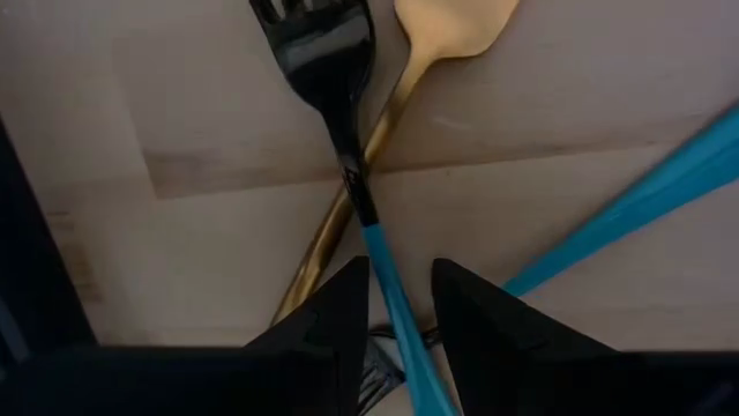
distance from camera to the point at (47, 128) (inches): 4.5
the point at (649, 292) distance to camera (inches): 4.4
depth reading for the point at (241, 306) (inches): 5.2
